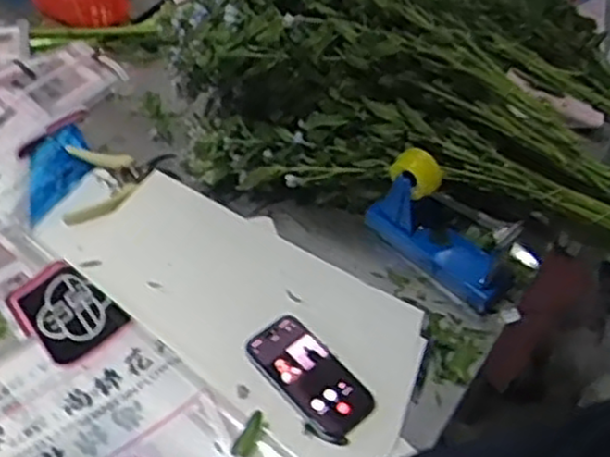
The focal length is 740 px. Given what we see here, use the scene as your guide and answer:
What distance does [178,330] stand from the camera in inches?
33.08

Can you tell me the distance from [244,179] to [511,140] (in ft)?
1.068

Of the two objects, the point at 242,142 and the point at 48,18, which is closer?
the point at 242,142

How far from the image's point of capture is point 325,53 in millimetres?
845

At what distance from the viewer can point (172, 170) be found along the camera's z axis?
3.215 feet

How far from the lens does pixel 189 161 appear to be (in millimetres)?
961

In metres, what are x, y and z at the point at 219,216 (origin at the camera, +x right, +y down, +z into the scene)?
(-0.106, -0.014, 0.922)

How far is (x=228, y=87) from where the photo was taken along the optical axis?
2.976 ft

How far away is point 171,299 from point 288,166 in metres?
0.214

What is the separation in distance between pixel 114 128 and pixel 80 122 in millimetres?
47

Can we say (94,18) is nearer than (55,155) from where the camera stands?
No

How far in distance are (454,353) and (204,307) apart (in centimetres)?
29.0

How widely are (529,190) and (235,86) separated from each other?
372 mm

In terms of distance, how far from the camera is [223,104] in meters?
0.939

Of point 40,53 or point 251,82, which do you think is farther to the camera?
point 40,53

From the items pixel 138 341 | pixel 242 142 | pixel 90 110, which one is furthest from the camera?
pixel 90 110

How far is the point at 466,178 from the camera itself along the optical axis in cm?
83.2

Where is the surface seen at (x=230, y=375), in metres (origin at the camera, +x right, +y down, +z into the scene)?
(-0.081, 0.160, 0.803)

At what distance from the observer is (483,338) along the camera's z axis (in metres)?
0.833

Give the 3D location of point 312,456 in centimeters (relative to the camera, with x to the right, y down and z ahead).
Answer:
(0.8, 23.2, 75.1)

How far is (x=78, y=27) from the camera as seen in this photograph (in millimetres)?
1156

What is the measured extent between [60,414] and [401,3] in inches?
22.70

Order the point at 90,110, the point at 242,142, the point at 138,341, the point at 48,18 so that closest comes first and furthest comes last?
1. the point at 138,341
2. the point at 242,142
3. the point at 90,110
4. the point at 48,18
